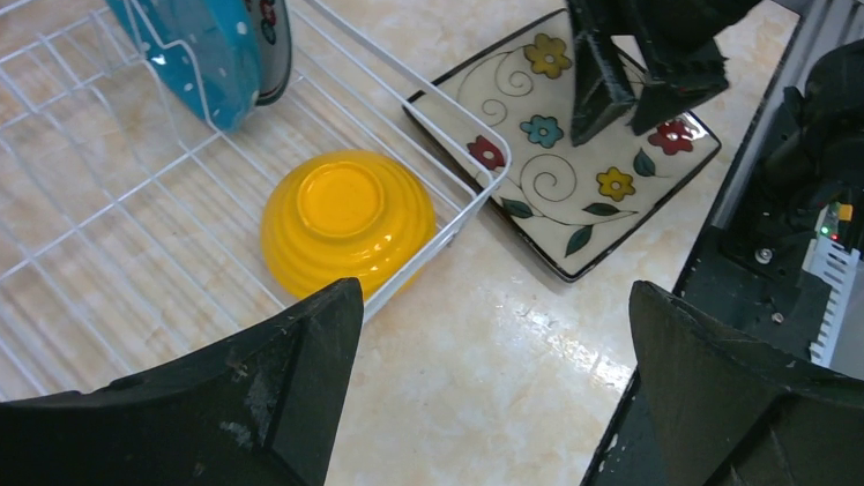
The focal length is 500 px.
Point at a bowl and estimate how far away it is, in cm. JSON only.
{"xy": [349, 218], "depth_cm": 32.4}
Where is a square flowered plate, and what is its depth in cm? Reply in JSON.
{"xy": [576, 195], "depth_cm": 42.5}
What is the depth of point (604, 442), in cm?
36.0
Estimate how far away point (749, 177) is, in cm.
46.5
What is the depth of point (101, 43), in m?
0.439
